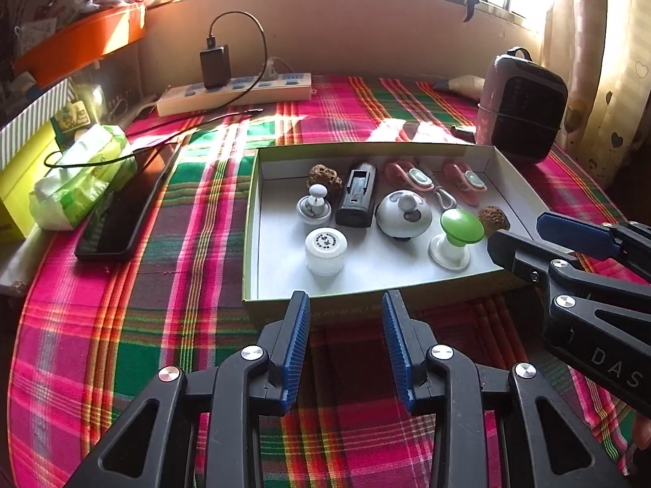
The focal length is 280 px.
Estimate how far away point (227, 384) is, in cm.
6.3
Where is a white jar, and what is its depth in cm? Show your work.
Location: (326, 250)
Edge pixels: (325, 227), (325, 278)
Size in pixels = 278 − 227 = 51 px
True size ≈ 3.3 cm
Distance = focal length × true size ÷ size in pixels = 280 × 3.3 ÷ 51 = 18.1 cm
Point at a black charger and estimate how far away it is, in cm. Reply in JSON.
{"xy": [357, 193], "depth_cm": 21.3}
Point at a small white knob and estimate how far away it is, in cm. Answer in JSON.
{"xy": [316, 202], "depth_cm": 20.3}
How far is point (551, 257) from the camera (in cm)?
9.9
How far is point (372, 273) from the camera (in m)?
0.188
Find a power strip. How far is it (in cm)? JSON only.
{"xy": [236, 92], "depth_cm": 36.2}
